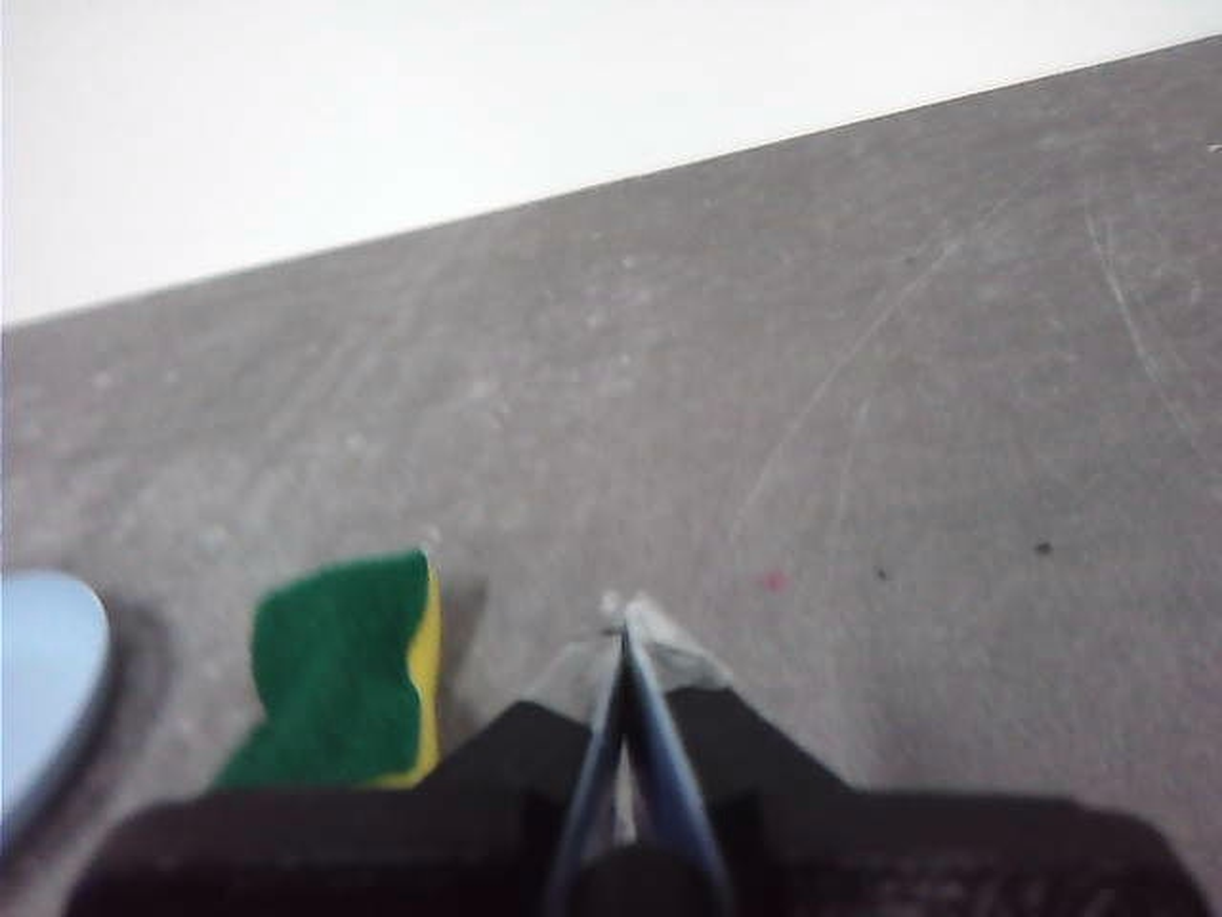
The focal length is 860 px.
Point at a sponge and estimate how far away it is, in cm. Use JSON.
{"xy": [346, 648], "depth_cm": 28.6}
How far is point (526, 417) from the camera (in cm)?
45.1
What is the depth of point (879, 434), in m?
0.359
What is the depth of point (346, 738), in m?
0.255
